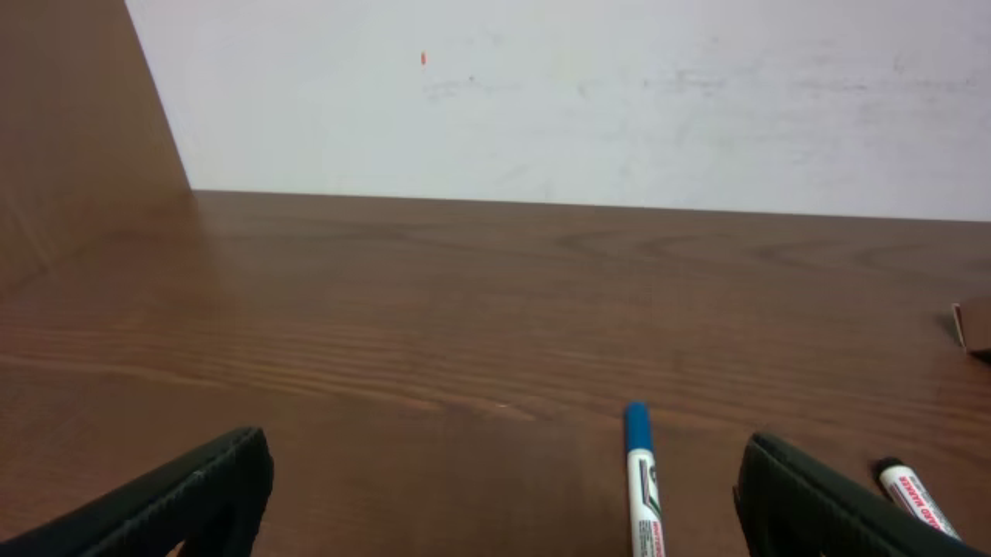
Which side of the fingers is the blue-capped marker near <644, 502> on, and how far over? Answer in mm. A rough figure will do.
73 mm right.
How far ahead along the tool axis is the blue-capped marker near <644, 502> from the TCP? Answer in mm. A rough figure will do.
Approximately 105 mm.
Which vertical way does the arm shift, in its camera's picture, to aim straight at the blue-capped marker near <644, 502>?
Down.
